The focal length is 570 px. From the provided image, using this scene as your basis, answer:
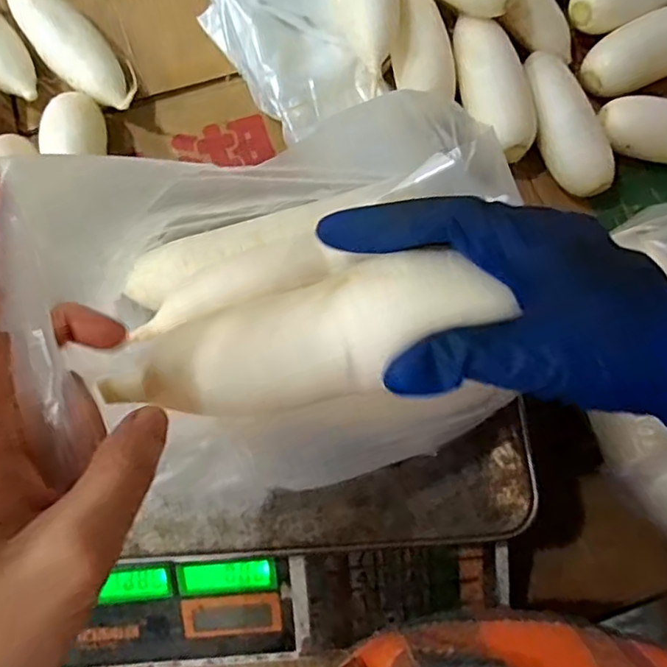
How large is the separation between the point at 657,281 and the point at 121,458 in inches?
8.34

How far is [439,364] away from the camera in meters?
0.215

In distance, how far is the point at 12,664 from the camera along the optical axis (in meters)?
0.153

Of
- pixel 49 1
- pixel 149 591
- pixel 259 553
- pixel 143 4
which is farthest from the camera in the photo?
pixel 143 4

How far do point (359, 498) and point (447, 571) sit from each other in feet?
0.292

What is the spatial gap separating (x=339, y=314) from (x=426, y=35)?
38.6 cm

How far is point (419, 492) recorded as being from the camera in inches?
14.38

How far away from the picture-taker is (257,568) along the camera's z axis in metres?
0.392

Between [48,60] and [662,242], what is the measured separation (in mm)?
537

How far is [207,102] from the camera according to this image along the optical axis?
52.9 centimetres

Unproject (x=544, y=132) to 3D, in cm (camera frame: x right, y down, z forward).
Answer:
(18.6, -18.1, 50.0)

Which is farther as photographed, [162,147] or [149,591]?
[162,147]

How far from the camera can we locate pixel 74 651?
40.7cm

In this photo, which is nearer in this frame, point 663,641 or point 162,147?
point 162,147

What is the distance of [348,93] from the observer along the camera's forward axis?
0.511m

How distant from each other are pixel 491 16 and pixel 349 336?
0.411 metres

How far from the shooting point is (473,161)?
330 millimetres

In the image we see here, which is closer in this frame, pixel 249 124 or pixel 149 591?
pixel 149 591

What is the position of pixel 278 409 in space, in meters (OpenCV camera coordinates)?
(-0.023, 0.029, 0.234)

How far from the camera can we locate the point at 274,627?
1.331 feet

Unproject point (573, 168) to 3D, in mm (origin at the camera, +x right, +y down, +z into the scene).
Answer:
(208, -146, 494)

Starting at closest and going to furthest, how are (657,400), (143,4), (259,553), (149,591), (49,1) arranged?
(657,400)
(259,553)
(149,591)
(49,1)
(143,4)

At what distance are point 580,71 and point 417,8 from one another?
172 mm
